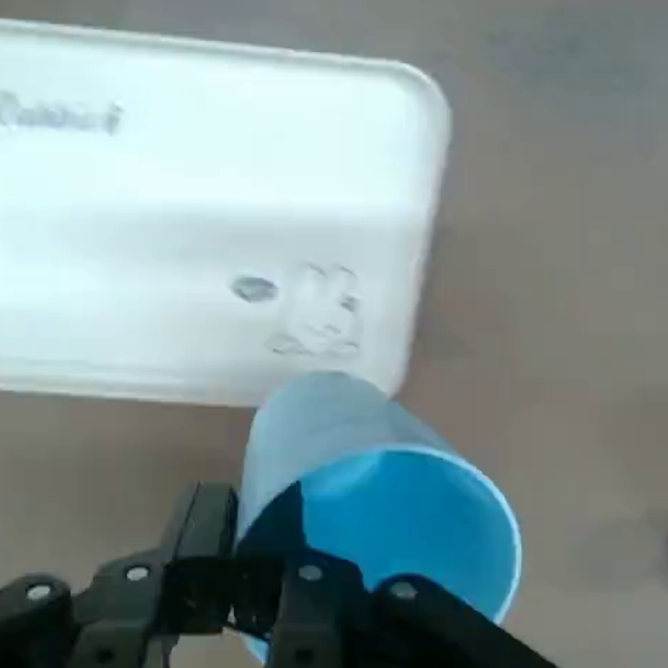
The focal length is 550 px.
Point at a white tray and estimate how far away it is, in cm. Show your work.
Pixel: (158, 217)
Edges: (141, 396), (179, 39)
Size in pixels = √((179 − 141)² + (396 − 39)²) = 359 px
Physical size ≈ 22.3 cm
Depth = focal length × physical size ÷ size in pixels = 550 × 22.3 ÷ 359 = 34.2 cm
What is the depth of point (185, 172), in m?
0.328
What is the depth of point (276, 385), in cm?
37.9
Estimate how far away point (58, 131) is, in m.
0.317
